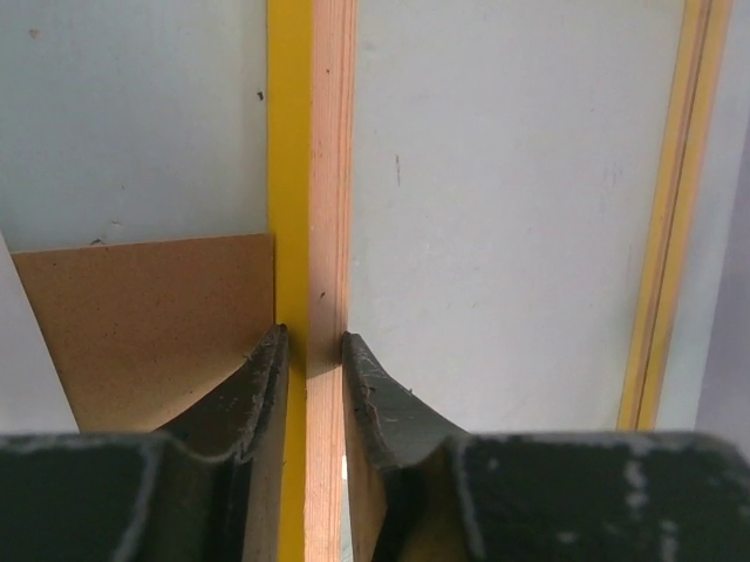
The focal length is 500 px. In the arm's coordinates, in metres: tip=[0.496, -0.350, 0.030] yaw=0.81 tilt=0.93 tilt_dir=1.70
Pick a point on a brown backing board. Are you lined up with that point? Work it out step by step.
Brown backing board: at (152, 310)
Where the gripper would land if lowered straight down: (292, 332)
Error right in the image ~ -0.047 m
Error up in the image ~ 0.017 m
Image right, in the arm's axes = (cos(yaw), sin(yaw)) = (cos(0.81), sin(0.81)) = (0.689, 0.724)
Image up, in the arm's axes = (-sin(yaw), cos(yaw)) = (-0.724, 0.689)
Move = error right * image right + error up * image up = -0.047 * (0.689, 0.724) + 0.017 * (-0.724, 0.689) = (-0.045, -0.022) m
Target = tip + move = (0.496, -0.350) + (-0.045, -0.022) = (0.451, -0.372) m
Length of the move = sqrt((-0.045)**2 + (-0.022)**2) = 0.050 m
Lined up (within 0.02 m)? 0.050 >= 0.02, so no
